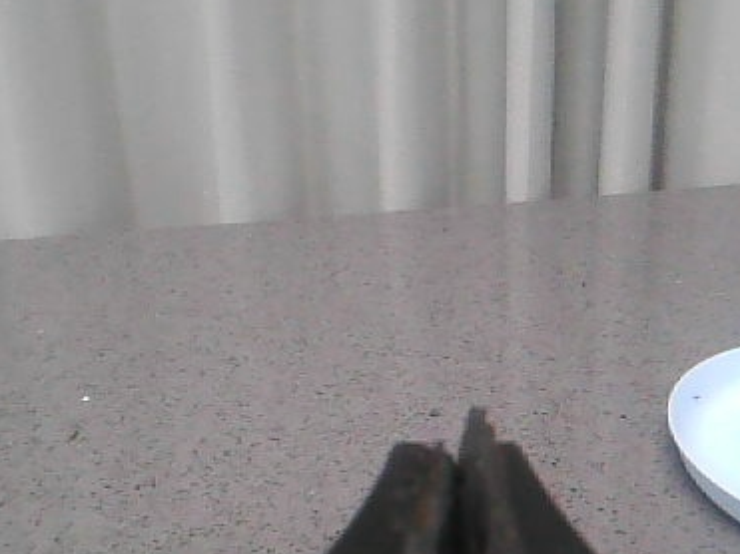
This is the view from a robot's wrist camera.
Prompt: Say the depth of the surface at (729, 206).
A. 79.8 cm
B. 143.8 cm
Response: A

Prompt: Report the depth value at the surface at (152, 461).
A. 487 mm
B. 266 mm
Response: A

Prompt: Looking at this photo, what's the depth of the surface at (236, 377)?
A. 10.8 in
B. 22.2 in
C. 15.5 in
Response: B

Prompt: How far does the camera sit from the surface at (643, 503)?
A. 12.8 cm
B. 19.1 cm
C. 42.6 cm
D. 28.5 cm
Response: C

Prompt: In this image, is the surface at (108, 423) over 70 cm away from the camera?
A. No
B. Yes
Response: A

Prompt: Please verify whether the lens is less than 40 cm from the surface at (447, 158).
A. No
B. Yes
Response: A

